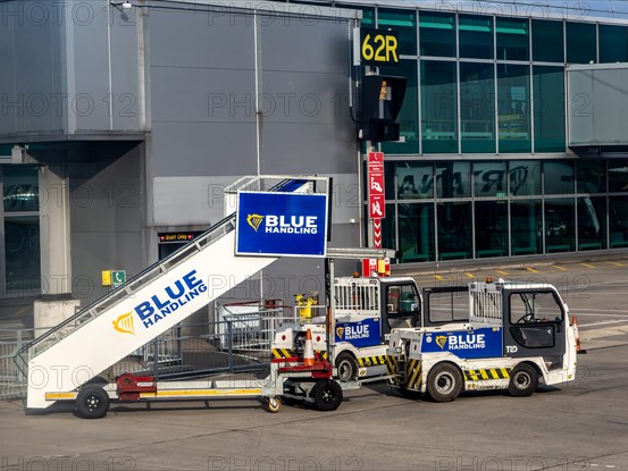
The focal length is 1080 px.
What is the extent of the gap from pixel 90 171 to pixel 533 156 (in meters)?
26.3

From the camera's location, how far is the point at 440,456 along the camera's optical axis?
14.9 metres

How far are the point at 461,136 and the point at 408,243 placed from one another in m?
5.11

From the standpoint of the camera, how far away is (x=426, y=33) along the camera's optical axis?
44.7 metres

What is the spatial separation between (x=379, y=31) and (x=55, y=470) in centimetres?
2069

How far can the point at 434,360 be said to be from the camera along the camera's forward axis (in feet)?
63.4

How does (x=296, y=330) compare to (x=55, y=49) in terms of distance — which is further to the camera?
(x=55, y=49)

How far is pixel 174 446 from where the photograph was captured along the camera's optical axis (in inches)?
619

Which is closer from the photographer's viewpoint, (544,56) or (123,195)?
(123,195)

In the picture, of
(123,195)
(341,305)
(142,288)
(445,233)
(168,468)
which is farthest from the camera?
(445,233)

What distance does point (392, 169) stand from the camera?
44641 millimetres

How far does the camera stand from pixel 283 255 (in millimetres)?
18675

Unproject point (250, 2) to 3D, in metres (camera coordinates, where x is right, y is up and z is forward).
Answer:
(-1.63, 5.96, 27.62)

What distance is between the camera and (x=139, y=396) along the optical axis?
18217 millimetres

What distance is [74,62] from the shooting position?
24.9 meters

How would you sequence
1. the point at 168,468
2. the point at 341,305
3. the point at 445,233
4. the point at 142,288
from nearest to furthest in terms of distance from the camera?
the point at 168,468
the point at 142,288
the point at 341,305
the point at 445,233

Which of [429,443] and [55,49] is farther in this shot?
[55,49]

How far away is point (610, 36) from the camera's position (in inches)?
1976

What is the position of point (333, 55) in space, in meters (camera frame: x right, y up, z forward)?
(0.52, 4.88, 29.17)

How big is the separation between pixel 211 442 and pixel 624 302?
22815mm

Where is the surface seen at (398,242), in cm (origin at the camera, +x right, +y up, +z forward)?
(351, -28, 4505)

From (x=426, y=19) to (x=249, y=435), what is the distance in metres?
31.0

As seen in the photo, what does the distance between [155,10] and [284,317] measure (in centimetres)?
804
